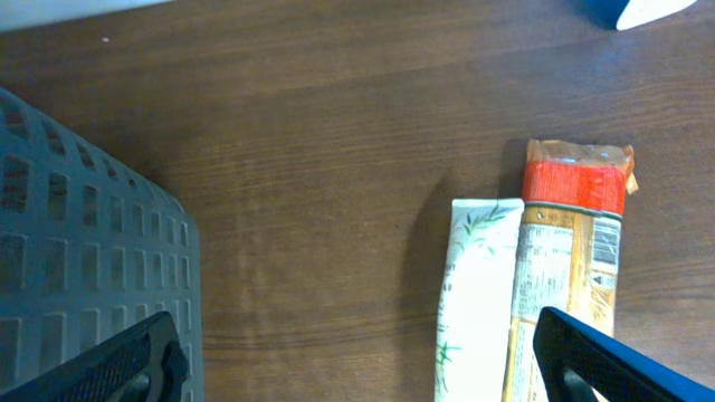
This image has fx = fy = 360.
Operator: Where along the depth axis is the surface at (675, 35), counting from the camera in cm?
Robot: 36.9
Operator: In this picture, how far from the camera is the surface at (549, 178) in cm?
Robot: 32.2
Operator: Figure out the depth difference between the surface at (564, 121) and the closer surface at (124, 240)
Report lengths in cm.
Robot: 12.4
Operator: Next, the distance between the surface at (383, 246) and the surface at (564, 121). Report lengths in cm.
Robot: 22.2
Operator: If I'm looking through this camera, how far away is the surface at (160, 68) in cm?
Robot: 43.3
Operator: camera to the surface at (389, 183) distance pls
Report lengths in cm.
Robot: 37.0
